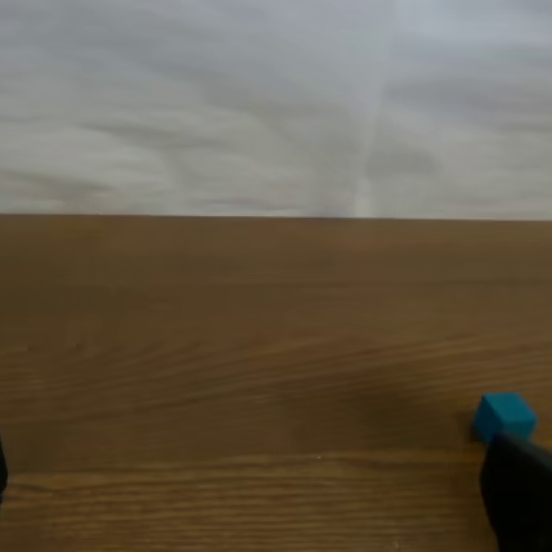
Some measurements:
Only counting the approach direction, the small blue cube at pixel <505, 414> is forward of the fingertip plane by 0.190 m.
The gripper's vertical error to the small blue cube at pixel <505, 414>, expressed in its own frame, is 0.152 m down.
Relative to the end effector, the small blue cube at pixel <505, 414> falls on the right.
